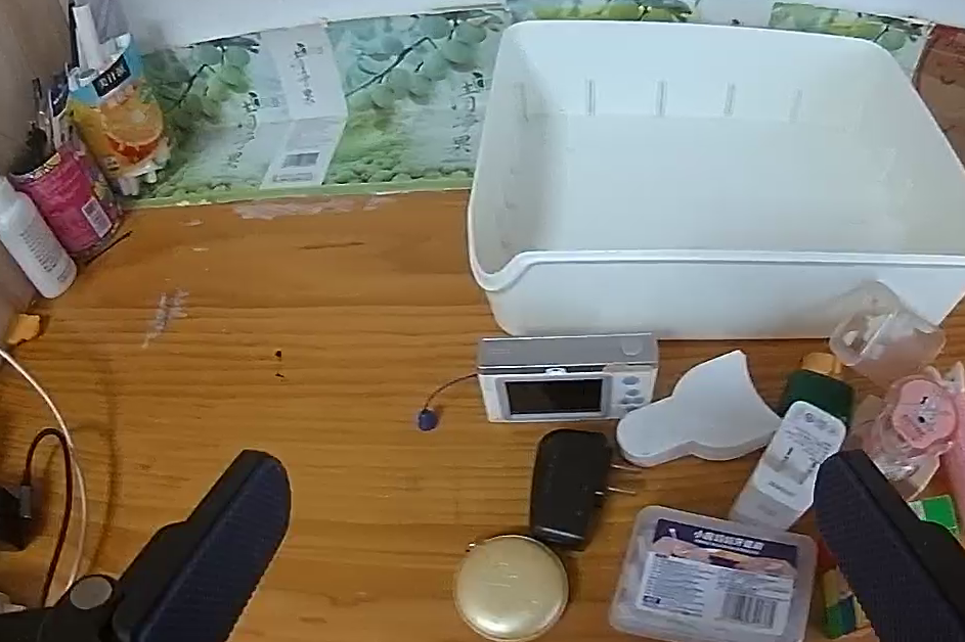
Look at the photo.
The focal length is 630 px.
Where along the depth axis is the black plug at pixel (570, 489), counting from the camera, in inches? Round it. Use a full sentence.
The black plug at pixel (570, 489) has a depth from the camera of 11 in.

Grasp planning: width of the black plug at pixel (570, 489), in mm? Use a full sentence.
The width of the black plug at pixel (570, 489) is 37 mm.

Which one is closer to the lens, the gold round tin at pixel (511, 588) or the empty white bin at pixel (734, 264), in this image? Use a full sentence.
In the depth comparison of the gold round tin at pixel (511, 588) and the empty white bin at pixel (734, 264), the closer one is the gold round tin.

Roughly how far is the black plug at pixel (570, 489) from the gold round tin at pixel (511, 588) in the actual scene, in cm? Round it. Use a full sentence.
The direct distance between the black plug at pixel (570, 489) and the gold round tin at pixel (511, 588) works out to 6 cm.

